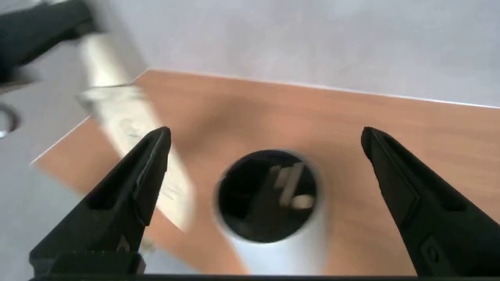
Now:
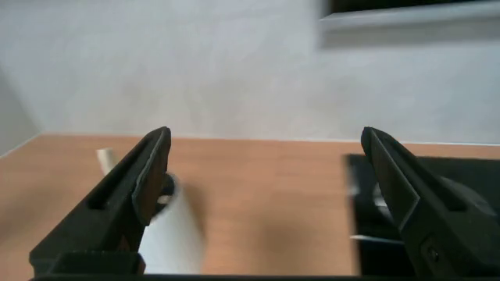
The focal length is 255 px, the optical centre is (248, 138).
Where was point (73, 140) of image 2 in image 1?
[177, 78]
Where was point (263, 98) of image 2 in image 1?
[424, 40]
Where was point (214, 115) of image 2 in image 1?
[339, 60]
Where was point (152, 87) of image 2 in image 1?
[263, 22]
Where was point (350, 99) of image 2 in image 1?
out of view
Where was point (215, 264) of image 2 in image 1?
[344, 266]
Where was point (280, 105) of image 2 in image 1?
[449, 52]
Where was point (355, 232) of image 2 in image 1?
out of view
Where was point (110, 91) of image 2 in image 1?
[214, 26]
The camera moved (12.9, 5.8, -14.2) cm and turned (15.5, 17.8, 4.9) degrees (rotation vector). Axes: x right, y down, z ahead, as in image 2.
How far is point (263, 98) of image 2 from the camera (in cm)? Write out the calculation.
Match in image 1: (424, 40)
Lens distortion: small
Without the rotation = (424, 40) rotated by (-15.5, -17.8, -4.9) degrees = (314, 113)
Disparity in x = 314 - 263 = 51 px
Pixels from centre = 314 - 248 = 66 px
Depth = (focal length · move right - pixels from centre · move ahead) / disparity = (255 · 12.9 - 66 · (-14.2)) / 51 = (3289.5 - (-937.2)) / 51 = 4226.7 / 51 = 82.9 cm
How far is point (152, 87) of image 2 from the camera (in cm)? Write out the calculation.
Match in image 1: (263, 22)
Lens distortion: small
Without the rotation = (263, 22) rotated by (-15.5, -17.8, -4.9) degrees = (177, 98)
Disparity in x = 177 - 152 = 25 px
Pixels from centre = 177 - 248 = -71 px
Depth = (focal length · move right - pixels from centre · move ahead) / disparity = (255 · 12.9 - (-71) · (-14.2)) / 25 = (3289.5 - 1008.2) / 25 = 2281.3 / 25 = 91.3 cm
